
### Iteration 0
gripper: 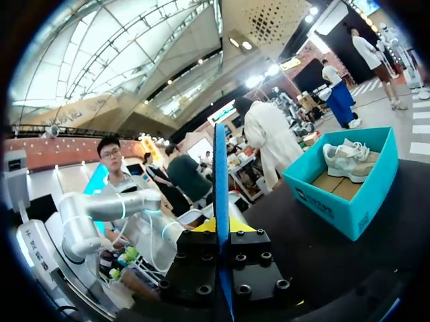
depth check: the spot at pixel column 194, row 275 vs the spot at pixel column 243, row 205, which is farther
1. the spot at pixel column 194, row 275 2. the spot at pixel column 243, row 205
2
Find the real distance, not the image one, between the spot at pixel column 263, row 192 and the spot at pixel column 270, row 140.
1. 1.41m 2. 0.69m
1
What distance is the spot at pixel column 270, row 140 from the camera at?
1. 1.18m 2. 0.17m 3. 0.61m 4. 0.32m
1
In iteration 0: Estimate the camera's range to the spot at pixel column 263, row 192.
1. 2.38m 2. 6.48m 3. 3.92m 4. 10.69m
1
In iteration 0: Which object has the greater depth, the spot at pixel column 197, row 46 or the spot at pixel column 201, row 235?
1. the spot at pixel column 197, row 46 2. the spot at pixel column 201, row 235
1

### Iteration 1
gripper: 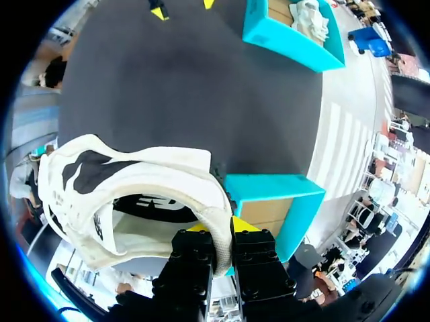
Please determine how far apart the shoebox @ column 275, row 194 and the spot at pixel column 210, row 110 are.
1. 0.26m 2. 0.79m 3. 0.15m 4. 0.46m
1
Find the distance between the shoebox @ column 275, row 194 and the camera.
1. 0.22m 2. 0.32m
2
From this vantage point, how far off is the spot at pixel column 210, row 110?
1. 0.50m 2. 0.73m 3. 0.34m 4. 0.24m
3
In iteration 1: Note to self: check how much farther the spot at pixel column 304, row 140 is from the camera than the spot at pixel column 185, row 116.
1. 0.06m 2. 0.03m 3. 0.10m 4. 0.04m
3
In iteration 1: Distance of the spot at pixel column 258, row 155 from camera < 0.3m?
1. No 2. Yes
1
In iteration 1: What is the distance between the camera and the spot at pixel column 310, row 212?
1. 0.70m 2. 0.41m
2
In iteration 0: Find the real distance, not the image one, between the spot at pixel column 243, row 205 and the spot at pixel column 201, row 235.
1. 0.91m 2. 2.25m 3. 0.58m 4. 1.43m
4
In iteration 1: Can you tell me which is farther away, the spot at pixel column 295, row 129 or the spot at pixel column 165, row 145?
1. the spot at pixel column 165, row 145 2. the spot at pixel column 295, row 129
2
